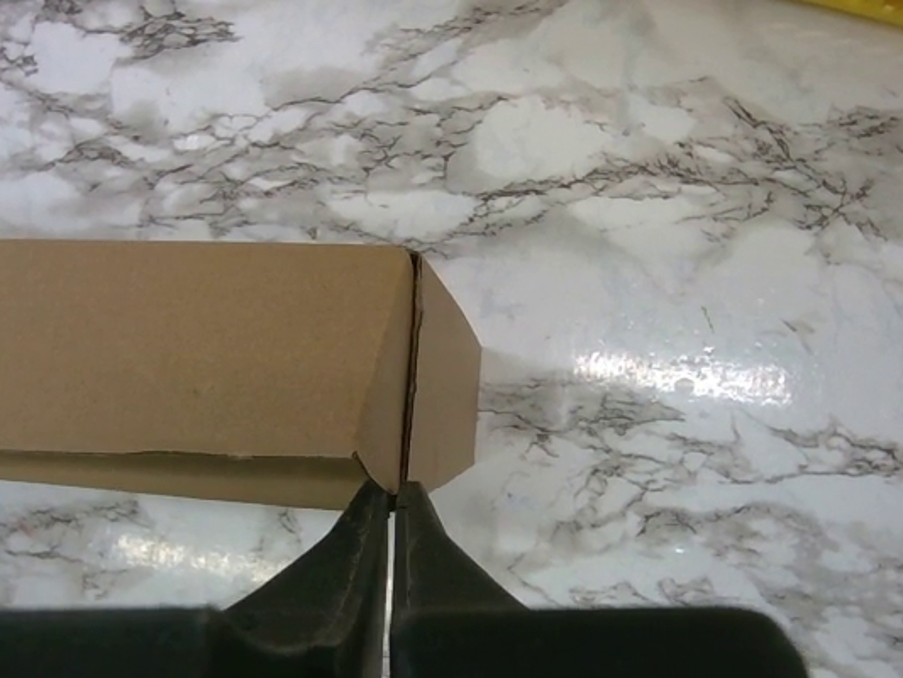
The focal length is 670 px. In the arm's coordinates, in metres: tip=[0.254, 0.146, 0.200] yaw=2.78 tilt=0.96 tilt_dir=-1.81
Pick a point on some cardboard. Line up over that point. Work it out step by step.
Cardboard: pixel (222, 372)
Spot straight below the gripper: (472, 476)
Error right in the image: about -0.035 m
Error up in the image: about 0.028 m
Image right, in the arm's axes = (cos(yaw), sin(yaw)) = (cos(2.78), sin(2.78)) = (-0.935, 0.354)
Image up, in the arm's axes = (-sin(yaw), cos(yaw)) = (-0.354, -0.935)
Move = error right * image right + error up * image up = -0.035 * (-0.935, 0.354) + 0.028 * (-0.354, -0.935) = (0.023, -0.039) m
Goal = tip + move = (0.254, 0.146) + (0.023, -0.039) = (0.277, 0.107) m
Distance to move = sqrt(0.023^2 + (-0.039)^2) = 0.045 m
Lined up to begin with (within 0.02 m)? 0.045 >= 0.02, so no
